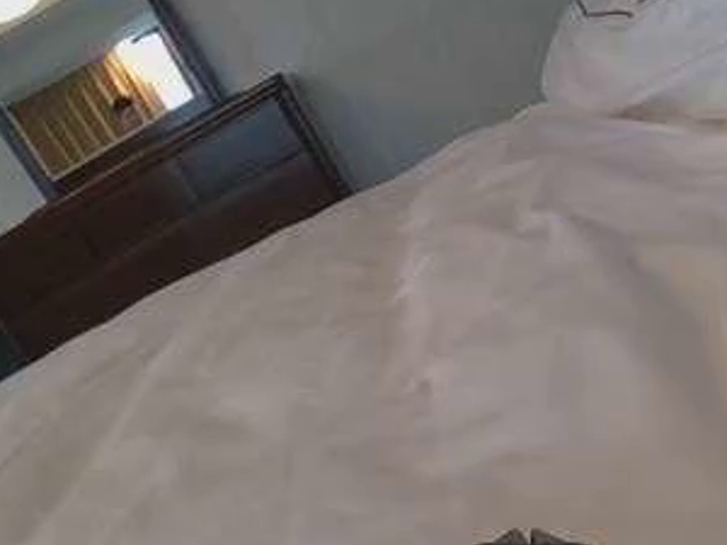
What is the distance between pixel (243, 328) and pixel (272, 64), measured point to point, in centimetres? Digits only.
258.5
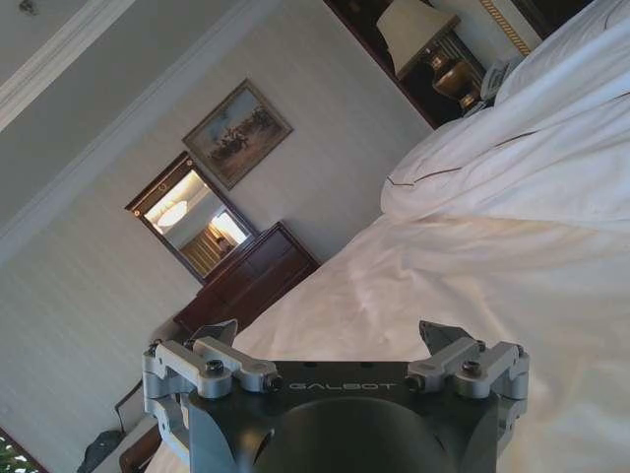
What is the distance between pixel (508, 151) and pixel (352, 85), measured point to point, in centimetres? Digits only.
308.3
